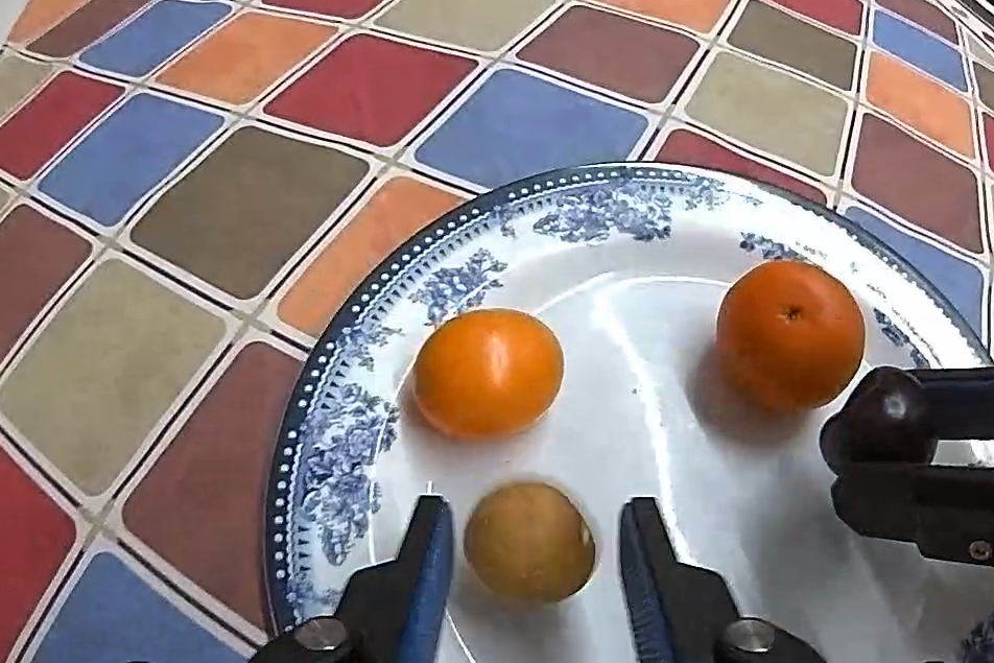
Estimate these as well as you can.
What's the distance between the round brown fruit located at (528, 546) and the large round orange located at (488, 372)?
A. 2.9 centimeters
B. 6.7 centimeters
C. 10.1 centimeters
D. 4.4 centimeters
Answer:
D. 4.4 centimeters
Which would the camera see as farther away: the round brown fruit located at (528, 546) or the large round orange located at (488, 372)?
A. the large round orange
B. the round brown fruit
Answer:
A. the large round orange
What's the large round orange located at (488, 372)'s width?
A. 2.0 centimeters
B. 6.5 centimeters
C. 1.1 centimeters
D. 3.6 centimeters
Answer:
D. 3.6 centimeters
